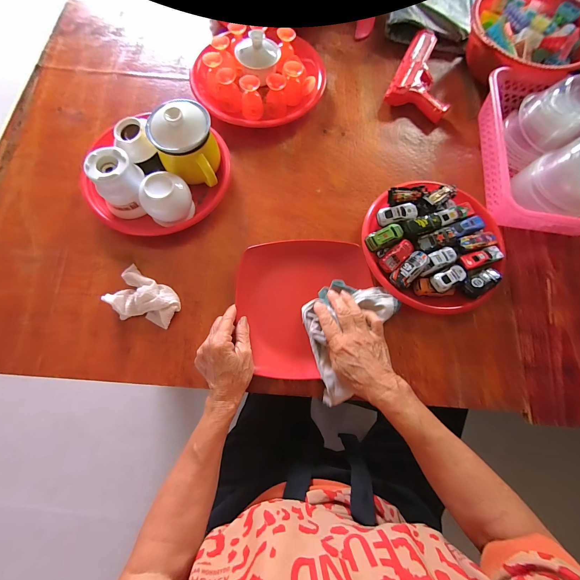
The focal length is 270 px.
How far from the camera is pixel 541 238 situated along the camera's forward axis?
0.462 m

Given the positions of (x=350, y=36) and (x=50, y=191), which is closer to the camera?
(x=50, y=191)

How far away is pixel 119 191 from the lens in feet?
1.334

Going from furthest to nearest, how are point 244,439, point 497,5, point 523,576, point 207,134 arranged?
point 497,5, point 244,439, point 207,134, point 523,576

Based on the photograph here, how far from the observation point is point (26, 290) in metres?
0.412

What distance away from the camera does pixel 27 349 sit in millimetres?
388

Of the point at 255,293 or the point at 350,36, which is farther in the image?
the point at 350,36

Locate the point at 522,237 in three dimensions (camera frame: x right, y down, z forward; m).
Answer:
(0.407, -0.093, 0.462)

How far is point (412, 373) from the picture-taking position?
0.397m

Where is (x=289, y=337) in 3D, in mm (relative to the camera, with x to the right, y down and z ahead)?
(-1, 71, 398)

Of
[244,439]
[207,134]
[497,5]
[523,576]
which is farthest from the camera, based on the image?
[497,5]

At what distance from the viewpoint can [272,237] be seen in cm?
44.9

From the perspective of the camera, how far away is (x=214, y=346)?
331 mm

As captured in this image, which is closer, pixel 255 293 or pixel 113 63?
pixel 255 293

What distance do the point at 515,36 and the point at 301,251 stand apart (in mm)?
574

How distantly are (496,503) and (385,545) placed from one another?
0.122 meters

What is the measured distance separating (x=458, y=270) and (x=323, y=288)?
211 millimetres

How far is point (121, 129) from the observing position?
43.1cm

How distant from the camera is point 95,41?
56.1cm

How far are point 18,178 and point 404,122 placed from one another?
718mm

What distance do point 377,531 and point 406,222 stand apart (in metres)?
0.390

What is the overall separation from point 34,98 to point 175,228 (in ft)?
1.325

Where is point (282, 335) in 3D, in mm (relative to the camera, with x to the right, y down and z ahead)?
(-12, 68, 397)
